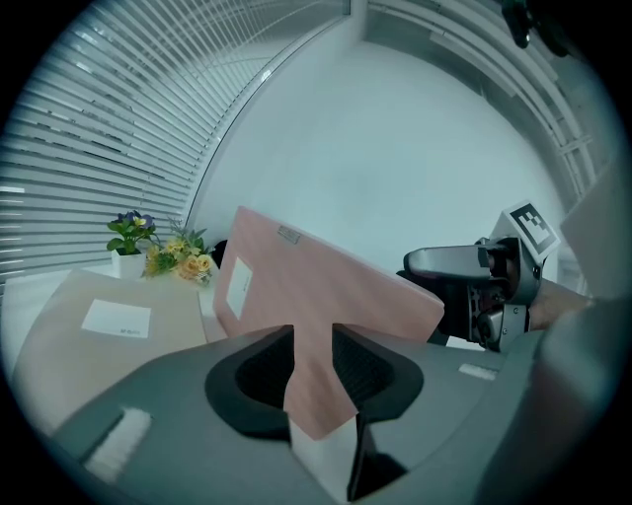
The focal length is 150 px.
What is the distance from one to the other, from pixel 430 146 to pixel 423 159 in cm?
10.3

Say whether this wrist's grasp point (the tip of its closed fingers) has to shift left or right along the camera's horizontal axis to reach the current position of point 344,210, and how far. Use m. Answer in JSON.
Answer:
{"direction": "right", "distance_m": 0.112}

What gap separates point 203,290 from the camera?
322 mm

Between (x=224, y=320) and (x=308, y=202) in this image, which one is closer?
(x=224, y=320)

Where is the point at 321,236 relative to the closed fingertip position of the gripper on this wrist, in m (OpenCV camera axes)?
(0.014, -0.120, 0.540)

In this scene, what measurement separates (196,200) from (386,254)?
2.470ft

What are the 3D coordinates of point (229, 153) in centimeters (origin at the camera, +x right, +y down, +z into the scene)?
(-29.5, -33.4, 41.2)

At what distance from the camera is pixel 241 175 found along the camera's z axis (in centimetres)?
52.0

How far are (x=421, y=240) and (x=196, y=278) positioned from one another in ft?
2.75

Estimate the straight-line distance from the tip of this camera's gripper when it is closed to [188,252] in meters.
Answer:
0.38

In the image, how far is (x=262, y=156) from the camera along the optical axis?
0.57 meters

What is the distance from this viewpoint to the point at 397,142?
575mm

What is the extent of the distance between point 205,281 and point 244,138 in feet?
1.63

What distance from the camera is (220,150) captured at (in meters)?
0.38

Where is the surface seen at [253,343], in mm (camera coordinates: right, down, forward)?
(-34, 50, 69)

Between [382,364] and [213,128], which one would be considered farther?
[213,128]

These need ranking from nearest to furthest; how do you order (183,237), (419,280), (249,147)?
1. (419,280)
2. (183,237)
3. (249,147)

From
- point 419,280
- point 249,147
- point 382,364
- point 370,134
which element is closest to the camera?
point 382,364

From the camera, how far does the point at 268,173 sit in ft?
2.15

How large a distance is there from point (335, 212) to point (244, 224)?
49.1cm

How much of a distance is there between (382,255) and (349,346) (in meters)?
0.61

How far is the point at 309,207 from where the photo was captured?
0.65m

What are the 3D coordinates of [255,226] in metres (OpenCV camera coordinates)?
(-0.079, -0.032, 0.183)

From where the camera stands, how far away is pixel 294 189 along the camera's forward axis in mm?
649

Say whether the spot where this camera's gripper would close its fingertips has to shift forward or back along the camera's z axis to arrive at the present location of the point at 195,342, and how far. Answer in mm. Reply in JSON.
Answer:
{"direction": "forward", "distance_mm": 30}

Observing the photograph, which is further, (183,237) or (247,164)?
(247,164)

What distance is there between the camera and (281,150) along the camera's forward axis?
64.0cm
